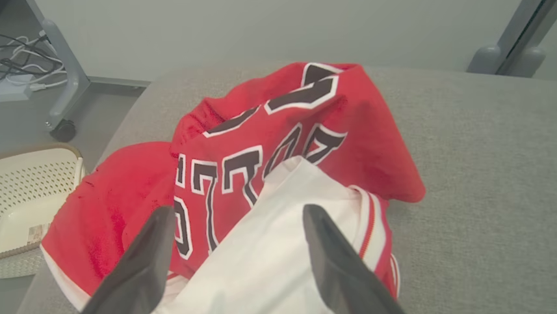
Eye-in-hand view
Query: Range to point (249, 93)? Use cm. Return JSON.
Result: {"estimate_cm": 20.3}
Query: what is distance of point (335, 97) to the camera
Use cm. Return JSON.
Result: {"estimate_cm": 16.2}
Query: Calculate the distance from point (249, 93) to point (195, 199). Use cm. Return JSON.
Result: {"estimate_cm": 7.4}
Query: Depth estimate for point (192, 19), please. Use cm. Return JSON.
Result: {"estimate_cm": 69.4}
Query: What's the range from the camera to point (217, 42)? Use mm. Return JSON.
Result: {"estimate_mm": 727}
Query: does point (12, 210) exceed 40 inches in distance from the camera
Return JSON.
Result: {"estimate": false}
